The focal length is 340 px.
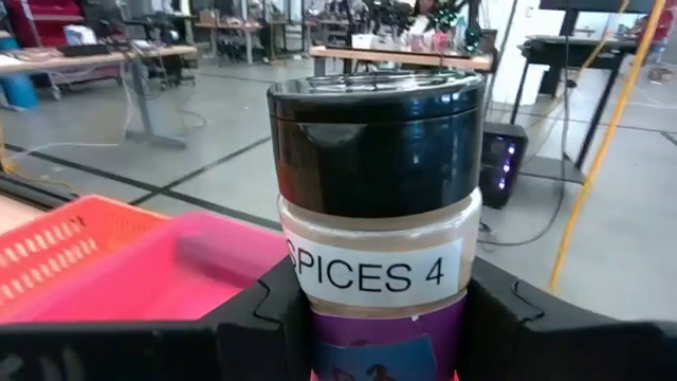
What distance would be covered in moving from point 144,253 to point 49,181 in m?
2.701

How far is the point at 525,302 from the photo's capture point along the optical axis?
6.4cm

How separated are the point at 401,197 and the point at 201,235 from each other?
0.264m

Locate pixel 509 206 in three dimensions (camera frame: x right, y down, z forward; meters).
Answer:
(1.069, 0.088, 2.148)

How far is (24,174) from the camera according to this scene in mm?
2344

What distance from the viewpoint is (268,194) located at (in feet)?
7.291

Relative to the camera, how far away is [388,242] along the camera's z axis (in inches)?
2.45

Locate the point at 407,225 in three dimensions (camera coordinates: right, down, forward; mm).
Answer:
(12, 6, 62)

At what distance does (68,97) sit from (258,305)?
17.517 feet

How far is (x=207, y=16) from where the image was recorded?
5331mm

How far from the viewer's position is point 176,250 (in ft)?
0.931

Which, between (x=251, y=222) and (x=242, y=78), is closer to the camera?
(x=251, y=222)

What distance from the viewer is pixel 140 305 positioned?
0.264 m

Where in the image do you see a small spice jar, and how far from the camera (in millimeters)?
(376, 170), 59 millimeters

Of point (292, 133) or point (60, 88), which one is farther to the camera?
point (60, 88)

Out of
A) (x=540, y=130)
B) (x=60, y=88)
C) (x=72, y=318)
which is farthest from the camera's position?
(x=60, y=88)

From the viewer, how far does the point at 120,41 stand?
2388 mm

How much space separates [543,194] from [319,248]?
103.99 inches
